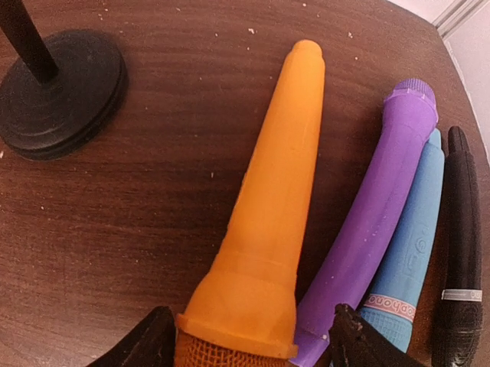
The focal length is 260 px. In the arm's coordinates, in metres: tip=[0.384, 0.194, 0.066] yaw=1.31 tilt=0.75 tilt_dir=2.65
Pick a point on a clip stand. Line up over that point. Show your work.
Clip stand: at (65, 87)
Going straight down, the gripper lands at: (253, 320)
Error right in the picture ≈ -0.118 m
Error up in the picture ≈ 0.127 m
Picture right, in the arm's axes = (cos(yaw), sin(yaw)) = (cos(1.31), sin(1.31)) = (0.258, 0.966)
Picture up, in the arm's axes = (-sin(yaw), cos(yaw)) = (-0.966, 0.258)
Move = error right × picture right + error up × picture up = -0.118 × (0.258, 0.966) + 0.127 × (-0.966, 0.258) = (-0.153, -0.081) m
Goal = tip + move = (0.384, 0.194) + (-0.153, -0.081) = (0.231, 0.113) m
Distance to move = √((-0.153)² + (-0.081)²) = 0.173 m
Lined up before moving (within 0.02 m)? 0.173 ≥ 0.02, so no
